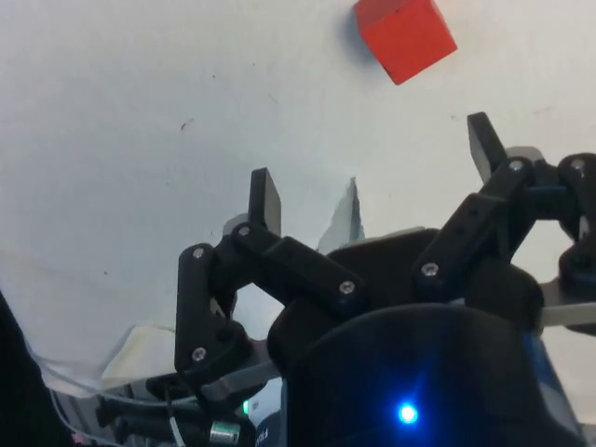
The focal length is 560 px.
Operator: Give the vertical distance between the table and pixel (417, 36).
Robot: 5.2 centimeters.
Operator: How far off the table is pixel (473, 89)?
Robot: 0.0 centimeters.
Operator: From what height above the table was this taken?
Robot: 42.0 centimeters.
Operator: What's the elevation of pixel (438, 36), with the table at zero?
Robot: 5.2 centimeters.
